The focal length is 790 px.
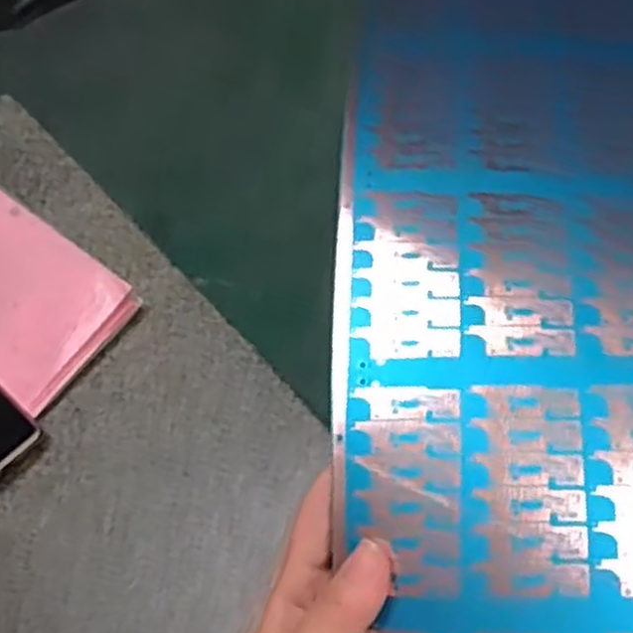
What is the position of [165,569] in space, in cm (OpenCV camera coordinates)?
(-10.9, 18.6, 56.0)

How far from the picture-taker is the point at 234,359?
0.658 m

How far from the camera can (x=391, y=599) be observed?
0.273 meters

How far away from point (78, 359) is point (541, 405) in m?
0.474

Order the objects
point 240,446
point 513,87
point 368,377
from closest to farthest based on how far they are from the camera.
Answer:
point 368,377
point 513,87
point 240,446

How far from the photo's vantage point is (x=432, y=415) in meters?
0.291

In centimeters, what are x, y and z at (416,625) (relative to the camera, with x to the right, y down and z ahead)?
(3.6, 11.1, 26.7)

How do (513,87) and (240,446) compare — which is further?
(240,446)

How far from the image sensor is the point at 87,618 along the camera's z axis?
55.2 cm

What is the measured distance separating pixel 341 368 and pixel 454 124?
0.129m

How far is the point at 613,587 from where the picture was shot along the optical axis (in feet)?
0.825

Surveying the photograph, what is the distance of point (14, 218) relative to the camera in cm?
74.4

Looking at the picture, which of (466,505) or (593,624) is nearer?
(593,624)

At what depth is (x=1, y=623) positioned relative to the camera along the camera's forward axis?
56.0 centimetres

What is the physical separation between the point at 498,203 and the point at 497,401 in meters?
0.093

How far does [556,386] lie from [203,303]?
0.447 metres

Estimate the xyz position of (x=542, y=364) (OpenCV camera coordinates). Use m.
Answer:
(0.086, 0.019, 0.292)

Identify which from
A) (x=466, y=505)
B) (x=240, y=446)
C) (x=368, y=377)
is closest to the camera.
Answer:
(x=466, y=505)

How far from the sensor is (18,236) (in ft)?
2.400

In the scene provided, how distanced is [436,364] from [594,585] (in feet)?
0.328

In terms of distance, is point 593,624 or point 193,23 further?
point 193,23

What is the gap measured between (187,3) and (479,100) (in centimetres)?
171.9

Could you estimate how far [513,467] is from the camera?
10.83 inches
